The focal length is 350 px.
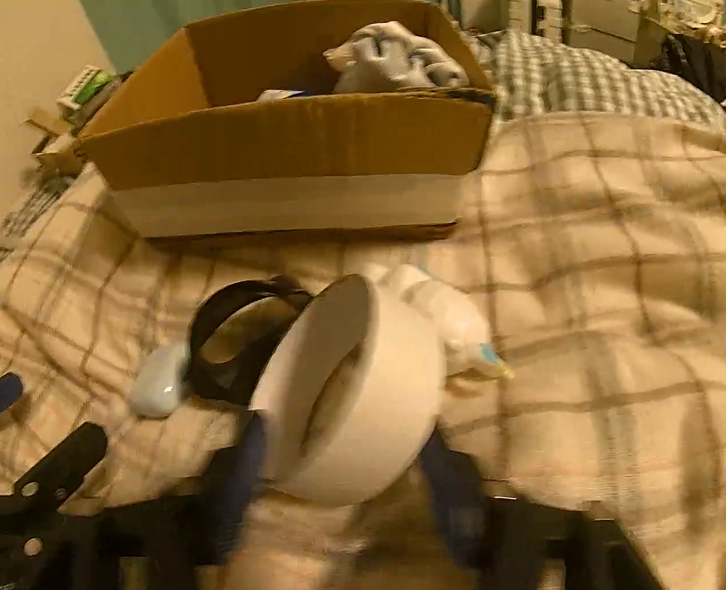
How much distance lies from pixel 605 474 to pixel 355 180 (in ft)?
0.552

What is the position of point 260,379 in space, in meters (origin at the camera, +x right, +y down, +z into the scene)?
(-0.047, 0.038, 0.154)

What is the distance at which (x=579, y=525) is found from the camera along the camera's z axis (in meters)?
0.057

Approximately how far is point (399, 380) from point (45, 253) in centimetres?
27.5

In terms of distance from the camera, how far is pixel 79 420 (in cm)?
17.1

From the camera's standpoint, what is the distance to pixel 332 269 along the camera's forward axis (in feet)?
0.721

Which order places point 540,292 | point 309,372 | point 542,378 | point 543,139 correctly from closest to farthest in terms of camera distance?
point 542,378
point 309,372
point 540,292
point 543,139

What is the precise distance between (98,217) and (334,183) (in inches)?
7.74

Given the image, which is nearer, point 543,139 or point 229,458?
point 229,458

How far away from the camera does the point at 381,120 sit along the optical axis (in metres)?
0.143

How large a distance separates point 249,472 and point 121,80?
627 millimetres

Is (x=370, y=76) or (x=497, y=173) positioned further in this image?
(x=497, y=173)

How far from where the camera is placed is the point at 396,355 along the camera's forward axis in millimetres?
92

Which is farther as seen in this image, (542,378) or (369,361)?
(542,378)

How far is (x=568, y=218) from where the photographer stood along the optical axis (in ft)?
0.622

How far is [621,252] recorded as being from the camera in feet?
0.517

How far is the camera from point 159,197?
174 mm

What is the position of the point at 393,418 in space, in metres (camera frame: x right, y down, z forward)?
(0.008, 0.031, 0.087)

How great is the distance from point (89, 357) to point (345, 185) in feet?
0.645

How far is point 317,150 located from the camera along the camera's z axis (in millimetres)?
156

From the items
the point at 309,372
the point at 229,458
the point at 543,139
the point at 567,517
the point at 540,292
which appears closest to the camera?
the point at 567,517

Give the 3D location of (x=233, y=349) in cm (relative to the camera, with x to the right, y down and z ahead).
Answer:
(-7.2, 3.0, 18.8)

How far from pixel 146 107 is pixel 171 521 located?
0.252m
